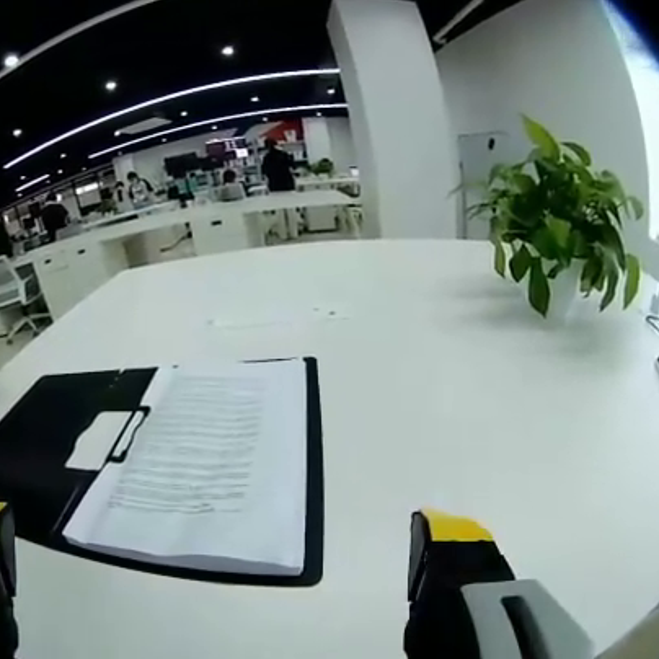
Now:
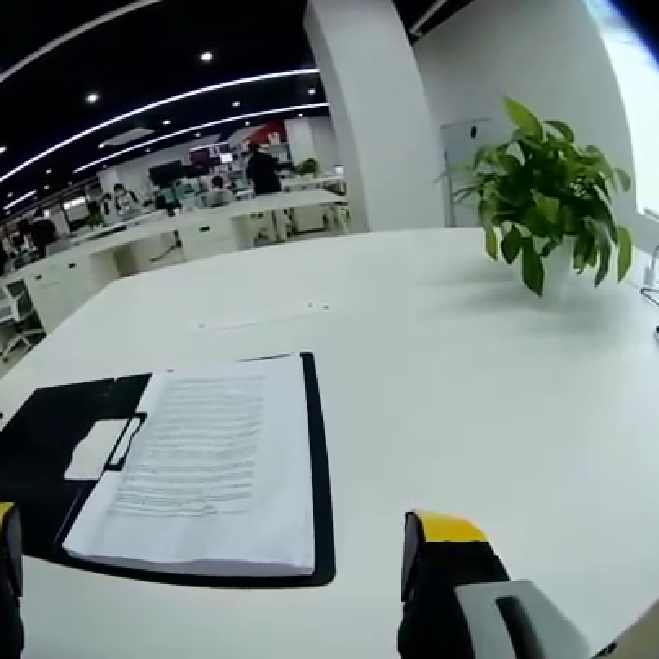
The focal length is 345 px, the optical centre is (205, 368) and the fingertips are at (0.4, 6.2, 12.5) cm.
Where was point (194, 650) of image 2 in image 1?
[185, 640]
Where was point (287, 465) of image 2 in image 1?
[283, 468]
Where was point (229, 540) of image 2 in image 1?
[223, 538]
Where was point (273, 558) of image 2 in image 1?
[264, 558]
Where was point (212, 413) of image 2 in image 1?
[214, 412]
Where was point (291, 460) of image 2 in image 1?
[287, 463]
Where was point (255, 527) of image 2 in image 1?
[249, 526]
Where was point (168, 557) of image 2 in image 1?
[164, 550]
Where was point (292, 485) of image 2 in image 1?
[287, 487]
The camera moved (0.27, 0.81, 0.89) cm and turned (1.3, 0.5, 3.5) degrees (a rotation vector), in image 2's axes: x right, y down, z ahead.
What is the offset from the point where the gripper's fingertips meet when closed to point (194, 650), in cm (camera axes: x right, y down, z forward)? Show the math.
Same point in image 1: (185, 640)
Lens distortion: too large to triangulate
Depth by eye ≈ 17.6 cm
Right of the camera ≈ -0.7 cm
Down from the camera ≈ 19.1 cm
From the fingertips = (right, down, depth) - fingertips = (-0.7, 19.1, 17.6) - (0.4, 6.2, 12.5) = (-1.1, 12.9, 5.1) cm
Would the fingertips close on that exact spot? no
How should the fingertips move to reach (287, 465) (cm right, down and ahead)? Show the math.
Same point in image 1: (283, 468)
Lens distortion: small
Corrected for the turn = (283, 468) rotated by (-1.3, -0.5, -3.5) degrees = (287, 471)
Disparity in y = 471 - 465 = 6 px, too small to triangulate
Depth by eye ≈ 29.1 cm
Right of the camera ≈ 7.3 cm
Down from the camera ≈ 8.6 cm
From the fingertips = (right, down, depth) - fingertips = (7.3, 8.6, 29.1) - (0.4, 6.2, 12.5) = (6.9, 2.4, 16.6) cm
Would the fingertips close on that exact spot? no
